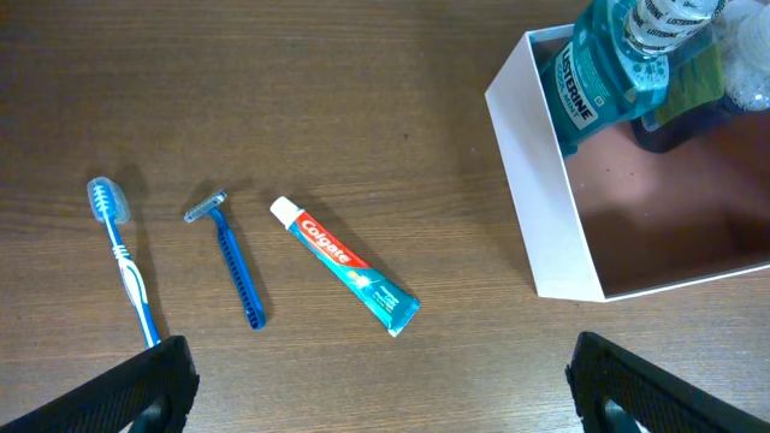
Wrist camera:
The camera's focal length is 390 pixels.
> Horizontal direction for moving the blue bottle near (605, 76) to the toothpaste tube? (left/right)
left
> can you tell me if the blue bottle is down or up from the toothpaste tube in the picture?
up
